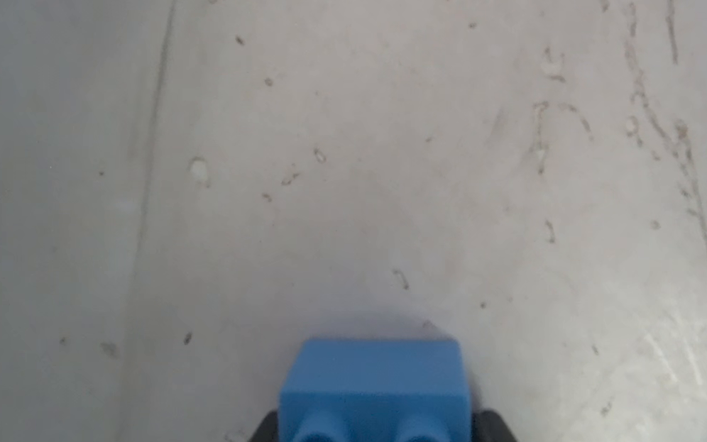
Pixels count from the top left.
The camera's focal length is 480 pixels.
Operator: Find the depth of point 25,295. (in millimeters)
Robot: 110 millimeters.
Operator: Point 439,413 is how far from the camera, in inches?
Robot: 3.2 inches.
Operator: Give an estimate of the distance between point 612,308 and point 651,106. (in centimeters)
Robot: 3.7 centimeters.
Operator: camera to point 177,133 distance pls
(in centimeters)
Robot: 9.8 centimeters.
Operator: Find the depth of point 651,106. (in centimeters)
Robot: 8.3 centimeters.
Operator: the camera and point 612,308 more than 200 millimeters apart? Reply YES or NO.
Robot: NO.
